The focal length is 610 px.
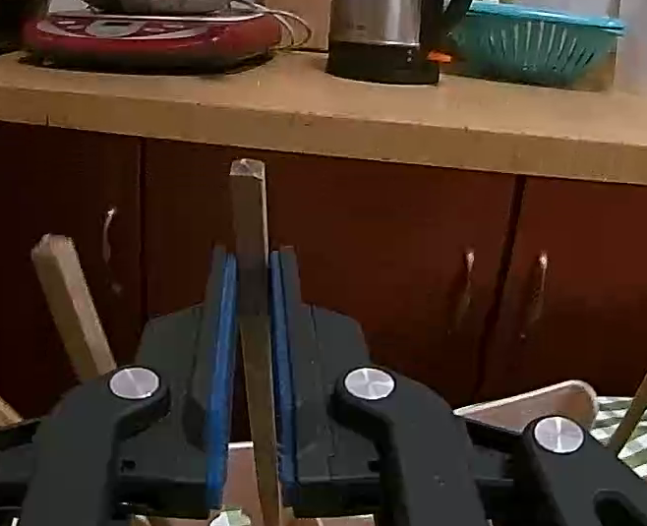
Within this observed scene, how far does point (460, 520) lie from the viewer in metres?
0.06

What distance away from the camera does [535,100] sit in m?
0.67

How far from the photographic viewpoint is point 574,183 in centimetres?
53.6

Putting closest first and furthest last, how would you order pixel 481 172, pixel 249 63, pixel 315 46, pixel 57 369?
pixel 481 172 < pixel 57 369 < pixel 249 63 < pixel 315 46

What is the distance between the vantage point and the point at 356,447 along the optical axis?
78mm

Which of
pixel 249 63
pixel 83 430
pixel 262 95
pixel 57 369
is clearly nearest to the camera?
pixel 83 430

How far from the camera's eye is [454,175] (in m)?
0.55

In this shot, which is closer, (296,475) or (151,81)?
(296,475)

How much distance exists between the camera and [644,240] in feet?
1.82

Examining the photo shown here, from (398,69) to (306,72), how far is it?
12.5 cm

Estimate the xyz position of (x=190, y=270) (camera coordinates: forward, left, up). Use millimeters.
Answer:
(613, 135, -10)

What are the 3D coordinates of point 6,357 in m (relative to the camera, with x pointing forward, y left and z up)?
(0.704, 0.399, -0.141)

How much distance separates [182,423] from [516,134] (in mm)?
492

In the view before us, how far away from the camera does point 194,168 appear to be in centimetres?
56.4

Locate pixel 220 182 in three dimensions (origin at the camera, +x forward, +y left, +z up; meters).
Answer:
(0.567, 0.098, 0.076)

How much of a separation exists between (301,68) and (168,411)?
75.8cm

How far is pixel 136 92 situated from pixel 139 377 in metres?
0.53

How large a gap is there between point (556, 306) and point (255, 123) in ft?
1.16

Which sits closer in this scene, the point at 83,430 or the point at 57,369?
the point at 83,430

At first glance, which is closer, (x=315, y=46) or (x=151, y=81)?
(x=151, y=81)

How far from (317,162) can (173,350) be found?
1.543 ft

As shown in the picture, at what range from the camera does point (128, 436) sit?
77 millimetres

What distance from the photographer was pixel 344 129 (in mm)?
525
